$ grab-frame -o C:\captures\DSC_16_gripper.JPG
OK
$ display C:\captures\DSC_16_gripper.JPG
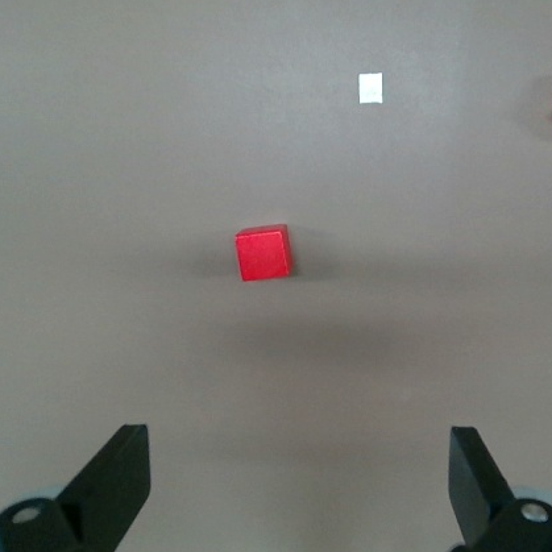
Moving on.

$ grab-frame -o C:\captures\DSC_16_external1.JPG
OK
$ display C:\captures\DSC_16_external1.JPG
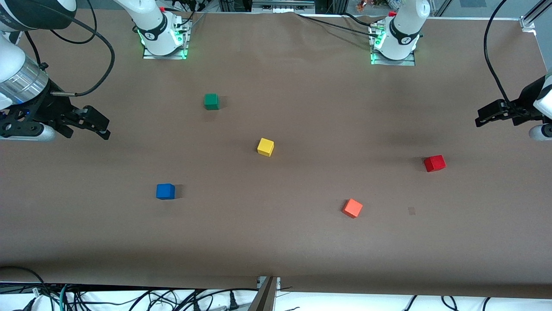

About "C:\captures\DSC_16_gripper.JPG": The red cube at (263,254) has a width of 0.056 meters.
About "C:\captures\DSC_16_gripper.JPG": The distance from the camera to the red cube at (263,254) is 0.522 meters.
